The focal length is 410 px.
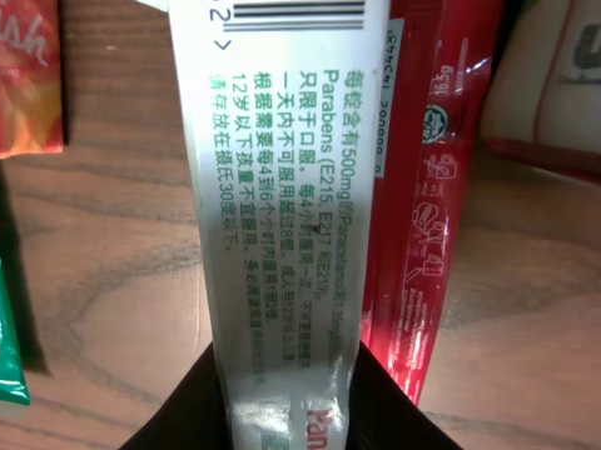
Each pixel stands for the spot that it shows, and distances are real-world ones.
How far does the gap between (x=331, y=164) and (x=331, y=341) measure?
2.9 cm

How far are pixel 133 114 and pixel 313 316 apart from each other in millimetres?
93

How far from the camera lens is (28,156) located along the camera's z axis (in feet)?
0.42

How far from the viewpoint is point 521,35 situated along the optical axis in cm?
7.1

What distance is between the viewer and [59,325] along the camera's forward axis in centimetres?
14.4

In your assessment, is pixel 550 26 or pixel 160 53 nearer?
pixel 550 26

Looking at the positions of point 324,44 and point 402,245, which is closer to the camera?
point 324,44

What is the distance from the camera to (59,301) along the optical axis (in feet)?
0.47

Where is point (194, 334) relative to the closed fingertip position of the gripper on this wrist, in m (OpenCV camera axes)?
(-0.031, 0.003, 0.043)

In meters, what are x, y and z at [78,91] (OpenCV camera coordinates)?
(-0.069, -0.041, 0.121)

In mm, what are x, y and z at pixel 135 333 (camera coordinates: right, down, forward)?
(-58, 38, 141)

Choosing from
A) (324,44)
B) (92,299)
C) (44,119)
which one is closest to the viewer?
(324,44)

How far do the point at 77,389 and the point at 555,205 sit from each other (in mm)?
173

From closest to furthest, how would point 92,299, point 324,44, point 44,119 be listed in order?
point 324,44 → point 44,119 → point 92,299

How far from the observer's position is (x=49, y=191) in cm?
13.1

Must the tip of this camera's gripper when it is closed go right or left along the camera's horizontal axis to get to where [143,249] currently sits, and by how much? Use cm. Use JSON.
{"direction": "left", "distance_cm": 4.6}

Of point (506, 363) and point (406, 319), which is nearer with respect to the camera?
point (406, 319)

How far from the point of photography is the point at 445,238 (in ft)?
0.31

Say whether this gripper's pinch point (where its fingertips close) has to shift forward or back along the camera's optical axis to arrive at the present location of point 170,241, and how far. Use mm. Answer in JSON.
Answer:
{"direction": "forward", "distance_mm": 35}

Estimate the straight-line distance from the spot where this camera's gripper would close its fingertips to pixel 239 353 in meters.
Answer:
0.03

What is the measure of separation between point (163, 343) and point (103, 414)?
44 millimetres

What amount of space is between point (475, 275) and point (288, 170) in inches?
3.48

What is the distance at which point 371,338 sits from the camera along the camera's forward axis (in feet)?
0.34

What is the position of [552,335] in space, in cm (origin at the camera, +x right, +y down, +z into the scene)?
(7.3, 3.2, 12.1)

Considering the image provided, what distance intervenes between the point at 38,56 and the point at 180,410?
105 millimetres

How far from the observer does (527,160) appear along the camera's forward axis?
0.238 feet

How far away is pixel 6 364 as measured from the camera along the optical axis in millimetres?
139
